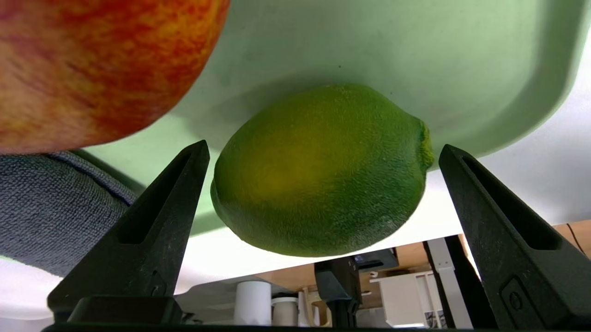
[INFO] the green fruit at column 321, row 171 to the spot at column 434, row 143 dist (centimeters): 9.1
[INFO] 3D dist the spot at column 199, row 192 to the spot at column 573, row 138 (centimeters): 18.5
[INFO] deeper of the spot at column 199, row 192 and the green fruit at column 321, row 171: spot at column 199, row 192
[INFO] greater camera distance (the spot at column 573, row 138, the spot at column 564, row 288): spot at column 573, row 138
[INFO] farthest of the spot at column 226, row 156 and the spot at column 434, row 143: spot at column 434, row 143
